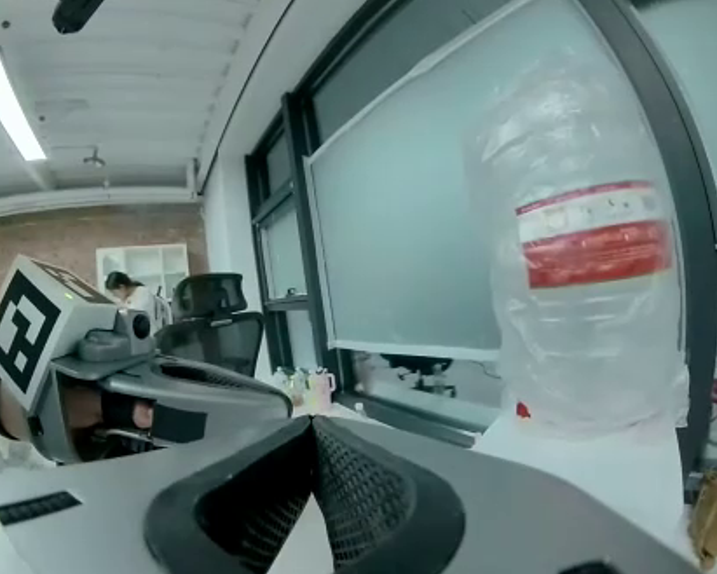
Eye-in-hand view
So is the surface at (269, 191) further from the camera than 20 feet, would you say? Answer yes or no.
no
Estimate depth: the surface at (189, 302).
About 2.9 feet.
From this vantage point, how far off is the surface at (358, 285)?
I'd say 4.7 feet.
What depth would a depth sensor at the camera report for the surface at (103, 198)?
The camera is 6.6 feet from the surface at (103, 198).
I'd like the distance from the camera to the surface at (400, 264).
I'd say 4.0 feet.
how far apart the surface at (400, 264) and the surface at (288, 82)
About 5.1 feet, straight-line.
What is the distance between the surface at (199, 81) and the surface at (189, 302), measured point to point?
6.3 feet or so.
